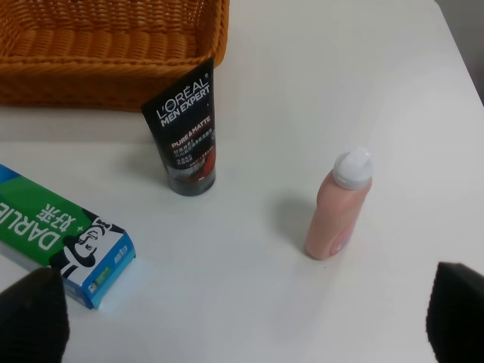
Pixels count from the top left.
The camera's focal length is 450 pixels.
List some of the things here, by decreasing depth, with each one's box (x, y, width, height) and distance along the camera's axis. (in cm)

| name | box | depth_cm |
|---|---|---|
| brown wicker basket | [0, 0, 229, 110] | 54.7 |
| green toothpaste box | [0, 164, 135, 145] | 37.7 |
| black facial cleanser tube | [142, 58, 74, 138] | 37.2 |
| pink bottle | [306, 147, 67, 113] | 33.9 |

